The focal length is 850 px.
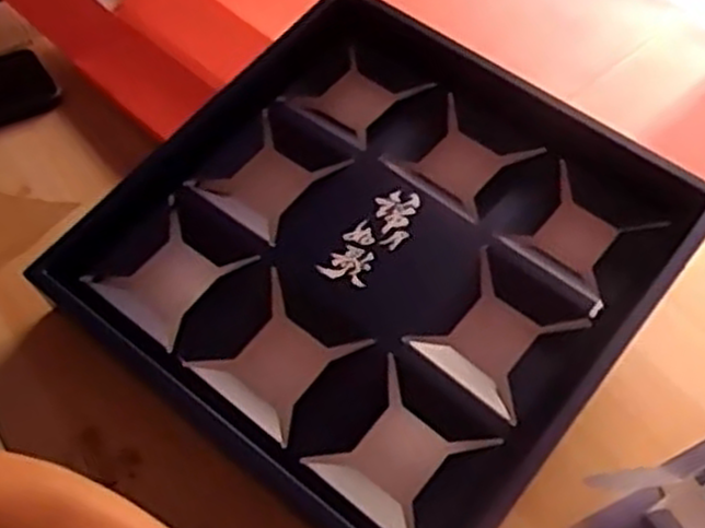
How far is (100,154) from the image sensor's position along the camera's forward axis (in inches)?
28.38

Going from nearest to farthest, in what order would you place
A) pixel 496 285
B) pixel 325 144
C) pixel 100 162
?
pixel 496 285
pixel 325 144
pixel 100 162

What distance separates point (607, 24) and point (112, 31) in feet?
1.449

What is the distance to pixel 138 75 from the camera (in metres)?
0.766

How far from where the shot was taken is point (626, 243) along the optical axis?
0.581m

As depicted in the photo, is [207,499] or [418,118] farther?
[418,118]

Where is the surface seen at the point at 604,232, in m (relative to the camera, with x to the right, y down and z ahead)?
(0.174, -0.022, 0.589)

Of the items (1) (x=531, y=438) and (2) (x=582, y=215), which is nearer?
(1) (x=531, y=438)

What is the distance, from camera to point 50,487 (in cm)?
45.6

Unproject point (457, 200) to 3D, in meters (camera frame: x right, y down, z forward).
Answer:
(0.074, -0.045, 0.603)

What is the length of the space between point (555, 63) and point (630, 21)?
0.087m

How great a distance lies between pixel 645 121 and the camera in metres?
0.700

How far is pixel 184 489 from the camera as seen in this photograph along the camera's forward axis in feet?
1.730

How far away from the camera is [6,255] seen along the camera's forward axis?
630mm

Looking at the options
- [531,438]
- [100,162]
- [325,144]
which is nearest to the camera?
[531,438]

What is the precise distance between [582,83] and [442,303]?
27.3cm

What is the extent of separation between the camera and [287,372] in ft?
1.789

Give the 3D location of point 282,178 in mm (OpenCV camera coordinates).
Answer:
(-50, -61, 611)

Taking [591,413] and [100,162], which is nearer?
[591,413]

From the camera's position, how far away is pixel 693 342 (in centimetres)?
63.6

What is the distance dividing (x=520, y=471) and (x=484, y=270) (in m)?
0.139

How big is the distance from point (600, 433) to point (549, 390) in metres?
0.072

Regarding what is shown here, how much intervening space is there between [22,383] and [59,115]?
0.263 m
